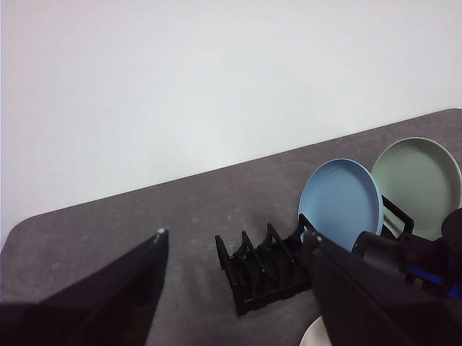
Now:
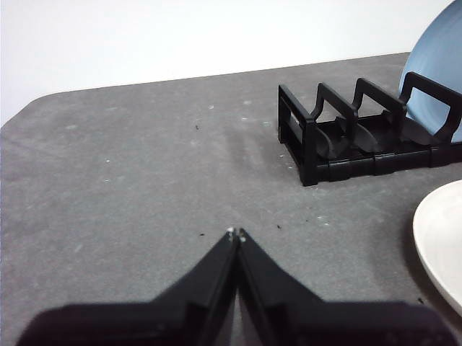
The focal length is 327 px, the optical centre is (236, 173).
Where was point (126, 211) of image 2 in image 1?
out of view
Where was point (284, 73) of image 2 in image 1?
[222, 177]
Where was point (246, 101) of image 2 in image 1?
[194, 219]
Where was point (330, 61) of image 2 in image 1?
[257, 159]
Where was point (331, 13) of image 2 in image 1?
[252, 126]
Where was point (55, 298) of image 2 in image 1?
out of view
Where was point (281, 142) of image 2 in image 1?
[222, 268]
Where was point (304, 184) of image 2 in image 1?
[238, 315]
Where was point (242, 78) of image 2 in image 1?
[189, 186]
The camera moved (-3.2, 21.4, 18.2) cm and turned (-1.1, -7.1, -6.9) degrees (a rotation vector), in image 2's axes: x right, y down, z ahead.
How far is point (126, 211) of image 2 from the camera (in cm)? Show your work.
In image 1: out of view, so can't triangulate
Estimated depth ~ 34.4 cm
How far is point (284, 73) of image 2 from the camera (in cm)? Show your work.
In image 1: (222, 177)
Lens distortion: small
Without the rotation = (222, 177) rotated by (1.1, 7.1, 6.9) degrees = (262, 171)
Parallax in y = 171 - 73 = 98 px
Pixels from centre = 171 - 173 = -2 px
Depth = (focal length * move down - pixels from centre * move ahead) / parallax = (327 * 21.4 - (-2) * 18.2) / 98 = (6997.8 - (-36.4)) / 98 = 7034.2 / 98 = 71.8 cm
